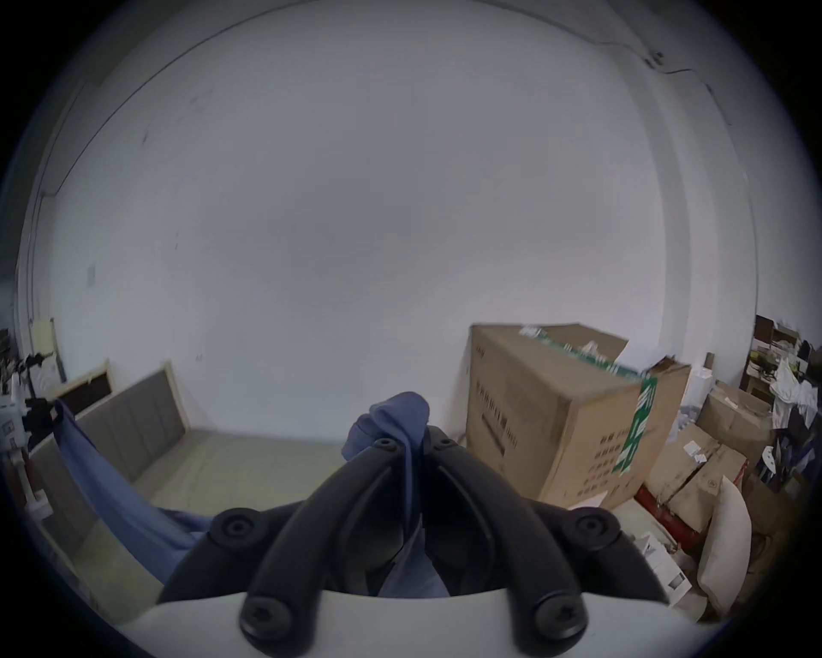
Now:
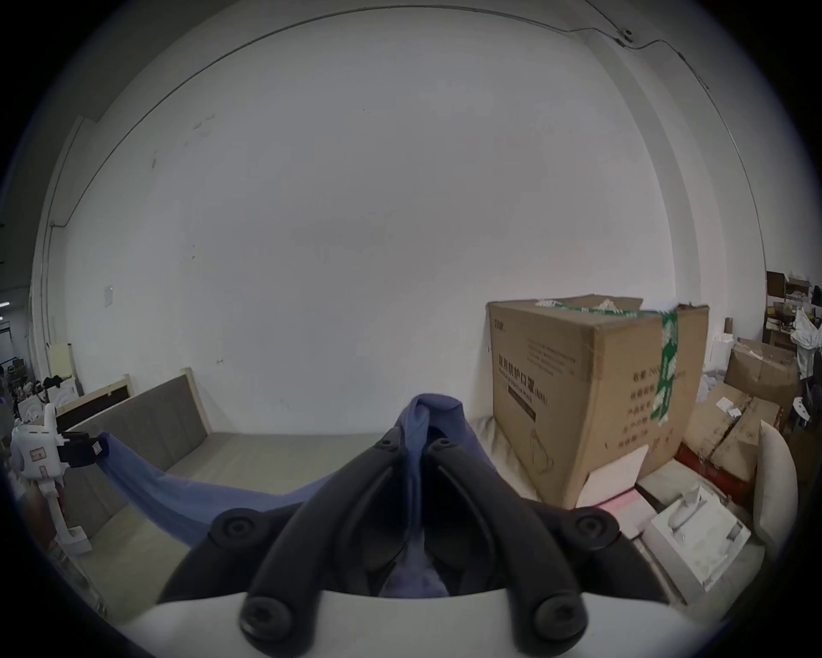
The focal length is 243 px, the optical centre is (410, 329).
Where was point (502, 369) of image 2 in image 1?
[478, 394]
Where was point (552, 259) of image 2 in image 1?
[544, 287]
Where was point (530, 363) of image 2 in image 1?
[505, 402]
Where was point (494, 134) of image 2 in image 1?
[503, 148]
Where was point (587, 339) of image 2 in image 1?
[562, 408]
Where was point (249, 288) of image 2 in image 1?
[231, 287]
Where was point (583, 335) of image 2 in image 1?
[559, 403]
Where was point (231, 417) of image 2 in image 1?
[210, 412]
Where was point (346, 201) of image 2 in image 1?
[337, 206]
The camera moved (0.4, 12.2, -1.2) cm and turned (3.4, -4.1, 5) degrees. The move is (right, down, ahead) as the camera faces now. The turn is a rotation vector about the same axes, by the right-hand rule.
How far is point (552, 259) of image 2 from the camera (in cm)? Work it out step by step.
Match in image 1: (544, 287)
Lens distortion: too large to triangulate
Depth ≈ 89.3 cm
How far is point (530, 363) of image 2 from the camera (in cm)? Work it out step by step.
Match in image 1: (505, 402)
Lens distortion: too large to triangulate
Depth ≈ 61.3 cm
